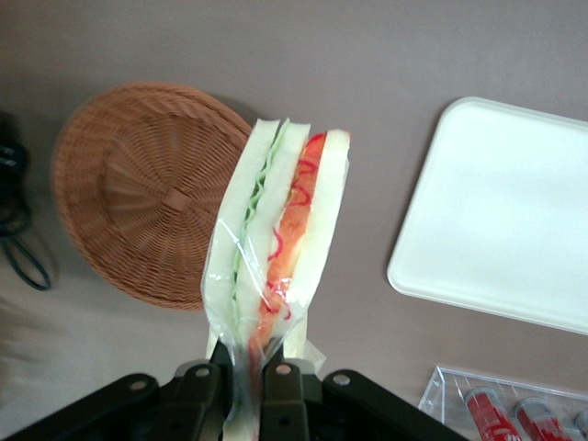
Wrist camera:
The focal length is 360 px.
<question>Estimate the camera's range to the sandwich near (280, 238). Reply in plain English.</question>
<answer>The sandwich near (280, 238) sits 13.8 centimeters from the camera.</answer>
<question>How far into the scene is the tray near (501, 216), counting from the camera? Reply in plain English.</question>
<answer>The tray near (501, 216) is at a depth of 45.9 centimeters.</answer>
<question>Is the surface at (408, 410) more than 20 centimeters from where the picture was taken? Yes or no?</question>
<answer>No.</answer>
